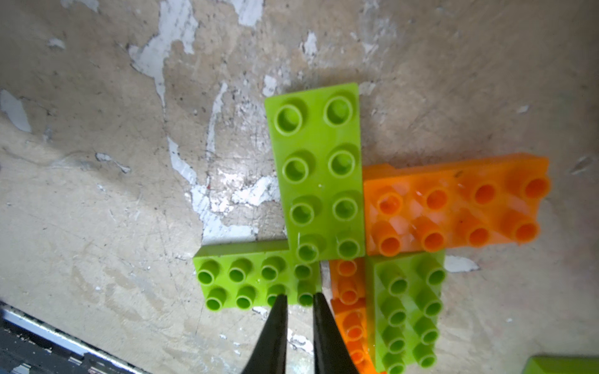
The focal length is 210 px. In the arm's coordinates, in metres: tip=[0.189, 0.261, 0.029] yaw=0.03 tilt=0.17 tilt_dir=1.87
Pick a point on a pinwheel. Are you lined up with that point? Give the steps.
Pinwheel: pixel (324, 168)
Going straight down, the gripper lands at: (300, 292)
Error right in the picture ≈ 0.009 m
Error up in the picture ≈ 0.060 m
Picture right, in the arm's axes = (cos(yaw), sin(yaw)) = (cos(0.03), sin(0.03)) = (1.000, 0.030)
Picture up, in the arm's axes = (-sin(yaw), cos(yaw)) = (-0.030, 1.000)
Move = error right · picture right + error up · picture up = 0.009 · (1.000, 0.030) + 0.060 · (-0.030, 1.000) = (0.007, 0.060) m
Target = tip + move = (0.189, 0.261) + (0.007, 0.060) = (0.196, 0.321) m
Length of the move = √(0.007² + 0.060²) = 0.060 m
Lined up (within 0.02 m)? 0.060 ≥ 0.02, so no
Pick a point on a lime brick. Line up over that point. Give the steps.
Lime brick: pixel (245, 275)
Going straight down, the gripper lands at: (300, 292)
Error right in the picture ≈ -0.026 m
Error up in the picture ≈ 0.009 m
Picture right, in the arm's axes = (cos(yaw), sin(yaw)) = (cos(0.03), sin(0.03)) = (1.000, 0.030)
Picture up, in the arm's axes = (-sin(yaw), cos(yaw)) = (-0.030, 1.000)
Move = error right · picture right + error up · picture up = -0.026 · (1.000, 0.030) + 0.009 · (-0.030, 1.000) = (-0.026, 0.008) m
Target = tip + move = (0.189, 0.261) + (-0.026, 0.008) = (0.163, 0.269) m
Length of the move = √((-0.026)² + 0.008²) = 0.027 m
Lined up before moving (within 0.02 m)? 0.027 ≥ 0.02, so no
